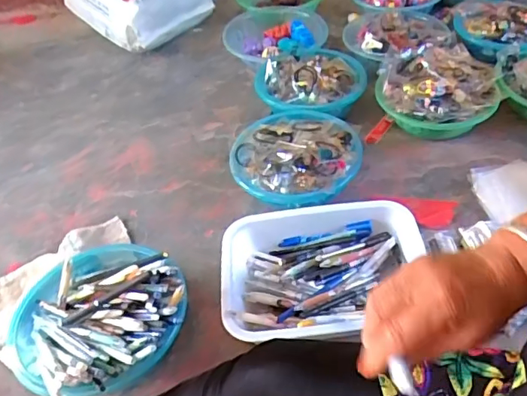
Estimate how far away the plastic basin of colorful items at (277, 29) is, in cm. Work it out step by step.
Opposite edges: (222, 39), (328, 35)
Real size ~ 26.2 cm
Size in the image = sqrt((328 - 222)**2 + (39 - 35)**2) = 106 px
Focal length ~ 510 px
Distance from the camera = focal length * real size / size in the image = 510 * 26.2 / 106 = 126.1 cm
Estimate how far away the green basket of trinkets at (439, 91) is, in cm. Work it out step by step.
Opposite edges: (375, 94), (502, 95)
Real size ~ 25.9 cm
Size in the image = sqrt((502 - 375)**2 + (95 - 94)**2) = 127 px
Distance from the camera = focal length * real size / size in the image = 510 * 25.9 / 127 = 104.0 cm
